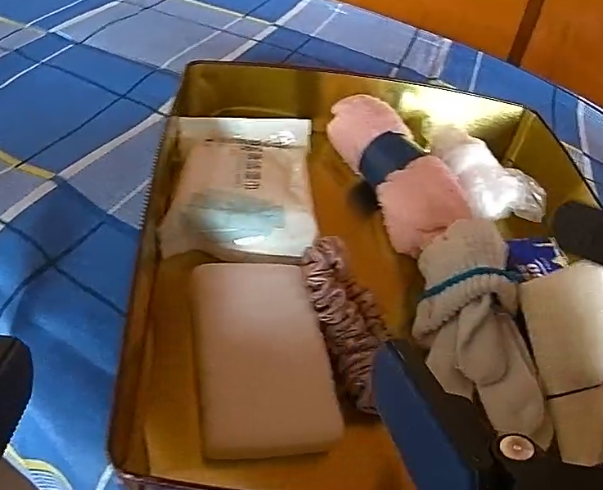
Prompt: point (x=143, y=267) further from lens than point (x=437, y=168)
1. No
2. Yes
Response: 1.

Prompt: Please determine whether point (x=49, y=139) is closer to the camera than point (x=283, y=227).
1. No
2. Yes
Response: 1.

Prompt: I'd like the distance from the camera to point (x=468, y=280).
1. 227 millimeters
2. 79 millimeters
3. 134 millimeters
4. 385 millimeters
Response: 1.

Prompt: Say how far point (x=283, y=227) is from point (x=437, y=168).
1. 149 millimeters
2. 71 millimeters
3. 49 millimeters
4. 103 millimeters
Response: 4.

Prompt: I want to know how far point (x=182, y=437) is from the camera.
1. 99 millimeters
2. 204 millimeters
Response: 2.

